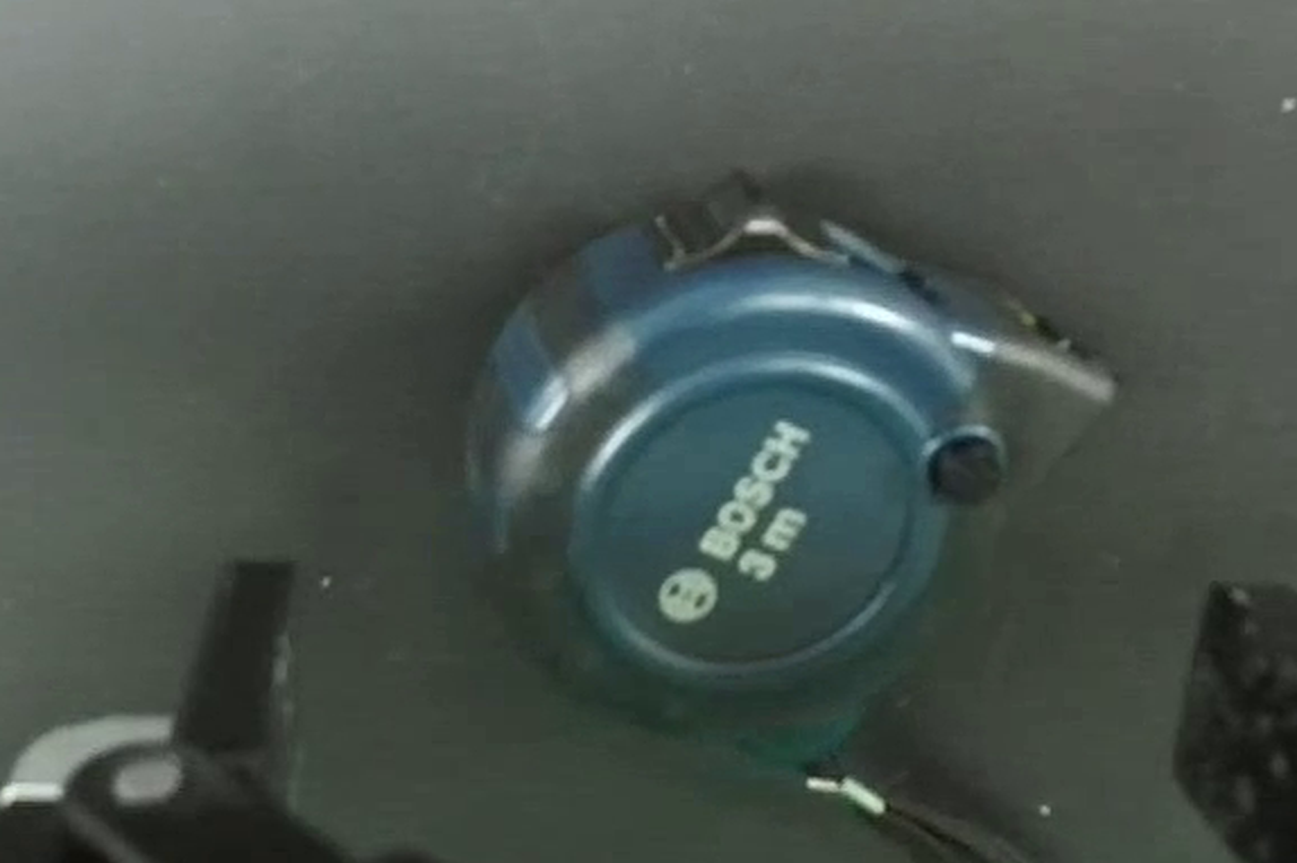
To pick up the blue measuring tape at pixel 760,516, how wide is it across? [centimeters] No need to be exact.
6 centimeters
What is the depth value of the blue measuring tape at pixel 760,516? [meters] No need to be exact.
0.19 meters
